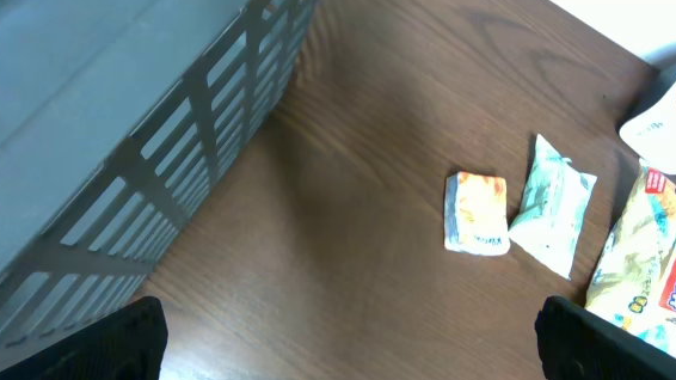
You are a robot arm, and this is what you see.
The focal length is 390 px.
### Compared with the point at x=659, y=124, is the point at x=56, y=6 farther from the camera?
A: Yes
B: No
B

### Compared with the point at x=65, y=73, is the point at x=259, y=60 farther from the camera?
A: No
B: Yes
A

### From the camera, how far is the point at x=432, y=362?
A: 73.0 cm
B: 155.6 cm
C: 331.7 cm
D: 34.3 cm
D

